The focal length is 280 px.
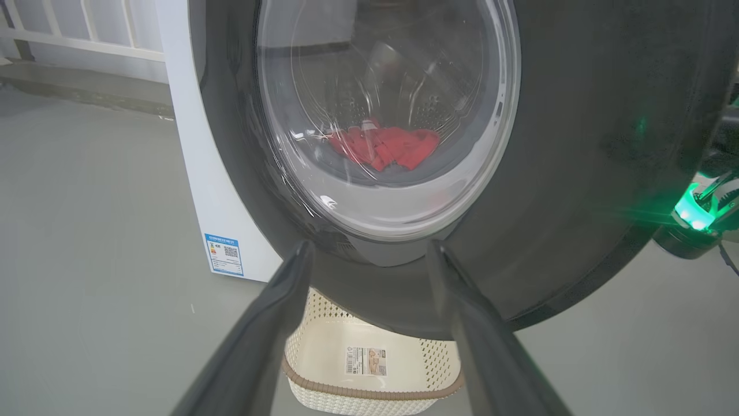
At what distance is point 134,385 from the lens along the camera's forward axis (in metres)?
0.414

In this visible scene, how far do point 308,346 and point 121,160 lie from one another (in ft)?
2.635

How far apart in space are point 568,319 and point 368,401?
557 millimetres

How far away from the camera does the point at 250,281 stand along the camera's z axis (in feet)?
1.973

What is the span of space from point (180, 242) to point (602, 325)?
40.37 inches

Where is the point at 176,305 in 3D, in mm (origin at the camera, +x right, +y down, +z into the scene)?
(-371, 203, 534)

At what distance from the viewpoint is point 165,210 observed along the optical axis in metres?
0.722

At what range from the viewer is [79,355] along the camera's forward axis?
16.96 inches

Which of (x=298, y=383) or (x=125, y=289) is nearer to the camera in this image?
(x=298, y=383)

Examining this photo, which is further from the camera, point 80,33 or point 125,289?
point 80,33

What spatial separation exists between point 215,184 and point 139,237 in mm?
361

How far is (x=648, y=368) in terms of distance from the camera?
1.876 feet

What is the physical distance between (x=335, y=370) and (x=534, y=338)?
0.425 meters

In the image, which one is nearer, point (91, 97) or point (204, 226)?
point (204, 226)

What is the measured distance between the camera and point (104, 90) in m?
0.905

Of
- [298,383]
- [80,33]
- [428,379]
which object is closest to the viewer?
[298,383]

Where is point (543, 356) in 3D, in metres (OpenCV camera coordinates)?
(0.360, 0.319, 0.562)

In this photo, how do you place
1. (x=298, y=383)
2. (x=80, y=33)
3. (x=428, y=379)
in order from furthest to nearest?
(x=80, y=33)
(x=428, y=379)
(x=298, y=383)

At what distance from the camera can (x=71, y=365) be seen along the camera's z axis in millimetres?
417

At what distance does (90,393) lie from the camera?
393mm

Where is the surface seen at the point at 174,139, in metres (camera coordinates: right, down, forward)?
(-0.653, -0.209, 0.935)

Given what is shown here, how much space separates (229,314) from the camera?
536 millimetres

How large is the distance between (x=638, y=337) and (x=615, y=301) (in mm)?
103
